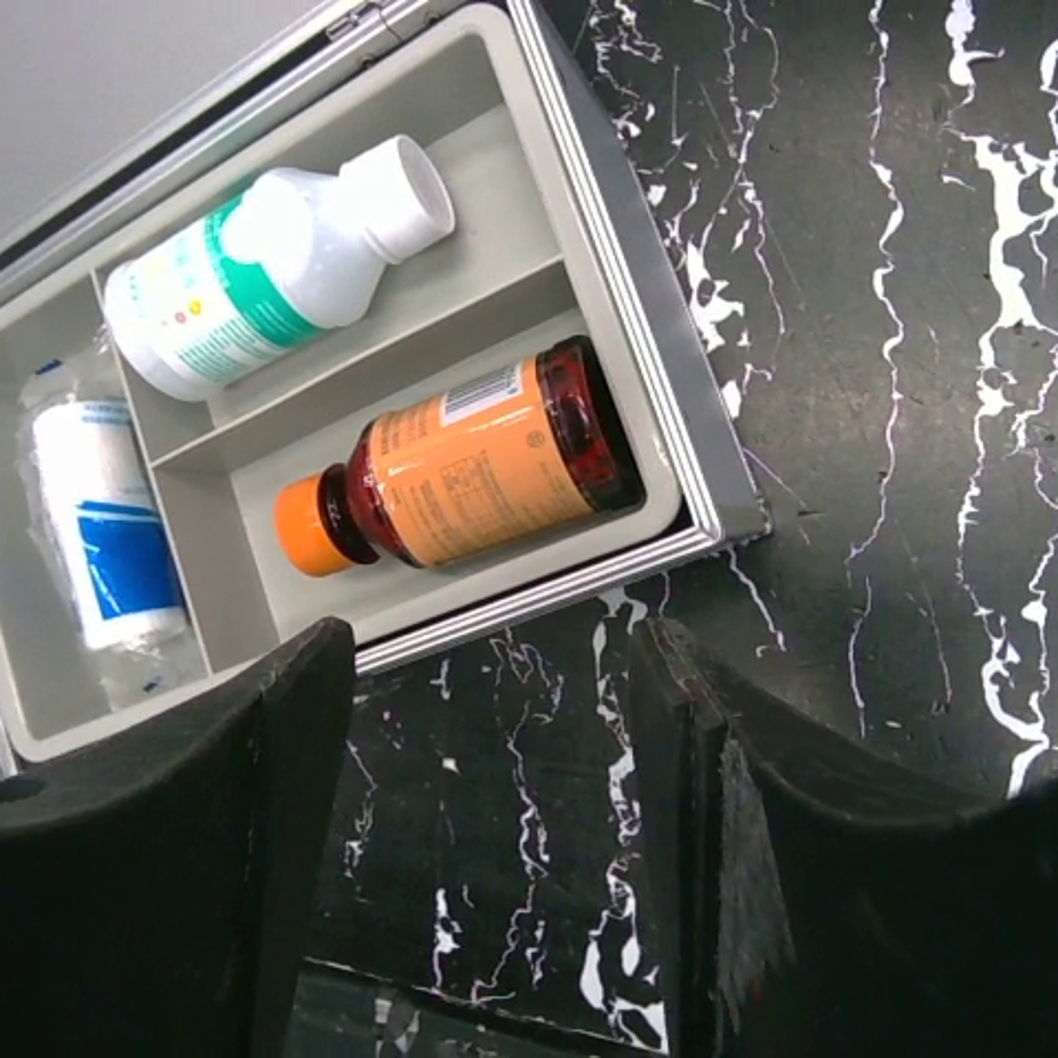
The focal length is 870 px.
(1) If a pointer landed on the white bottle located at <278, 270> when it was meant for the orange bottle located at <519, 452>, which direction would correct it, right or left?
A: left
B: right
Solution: B
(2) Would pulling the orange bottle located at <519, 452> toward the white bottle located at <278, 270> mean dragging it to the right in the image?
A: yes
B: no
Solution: B
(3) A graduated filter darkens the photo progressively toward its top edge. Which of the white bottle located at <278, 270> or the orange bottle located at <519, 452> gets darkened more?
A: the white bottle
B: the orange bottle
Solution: A
